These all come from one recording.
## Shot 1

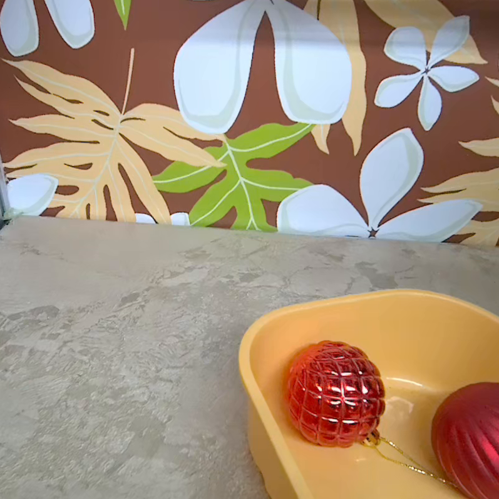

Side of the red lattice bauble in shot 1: right.
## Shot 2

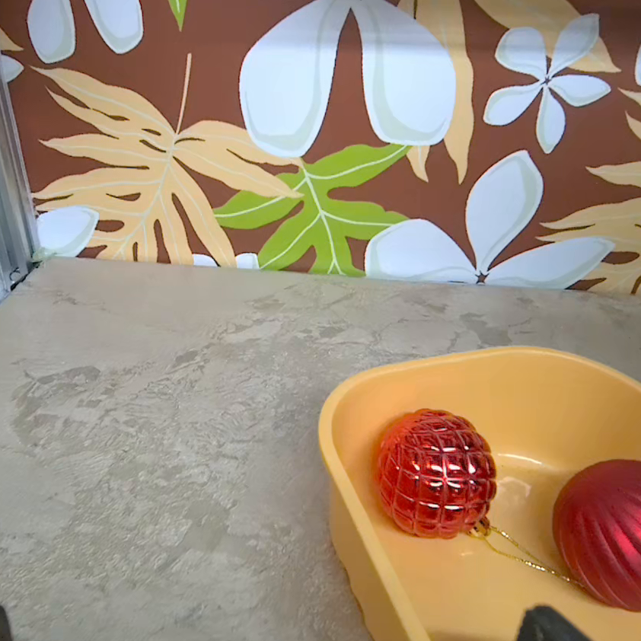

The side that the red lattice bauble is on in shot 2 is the right.
